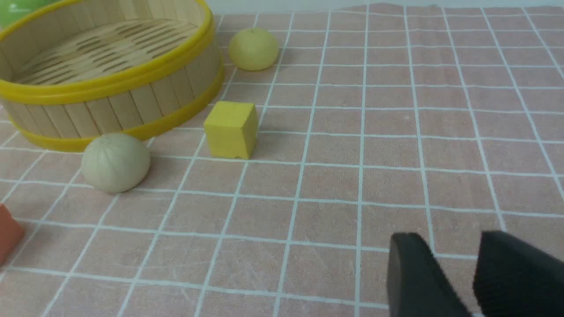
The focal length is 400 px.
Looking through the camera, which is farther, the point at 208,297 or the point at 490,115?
the point at 490,115

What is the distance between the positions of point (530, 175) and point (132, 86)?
0.324 m

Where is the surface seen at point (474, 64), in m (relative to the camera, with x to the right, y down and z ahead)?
(0.193, -0.106, 0.421)

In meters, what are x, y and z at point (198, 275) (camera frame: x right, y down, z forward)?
(-0.061, 0.073, 0.267)

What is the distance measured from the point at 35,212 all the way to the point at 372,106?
0.306 metres

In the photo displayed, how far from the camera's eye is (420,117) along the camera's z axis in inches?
14.40

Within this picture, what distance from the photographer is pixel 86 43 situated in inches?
18.28

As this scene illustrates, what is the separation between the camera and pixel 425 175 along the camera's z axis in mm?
313

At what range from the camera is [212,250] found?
280mm

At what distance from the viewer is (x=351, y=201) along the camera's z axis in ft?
0.986

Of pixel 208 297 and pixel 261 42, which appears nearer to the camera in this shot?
pixel 208 297

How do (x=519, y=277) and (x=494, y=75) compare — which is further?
(x=494, y=75)

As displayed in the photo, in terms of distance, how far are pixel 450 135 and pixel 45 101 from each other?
34.1 cm

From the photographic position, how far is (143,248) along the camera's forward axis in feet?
0.941

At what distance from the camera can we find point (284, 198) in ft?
1.012

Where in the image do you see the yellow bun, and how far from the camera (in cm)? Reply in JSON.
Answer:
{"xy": [253, 49], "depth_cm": 42.8}

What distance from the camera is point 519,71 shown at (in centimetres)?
40.4

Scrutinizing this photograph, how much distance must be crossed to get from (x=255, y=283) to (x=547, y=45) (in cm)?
40.6
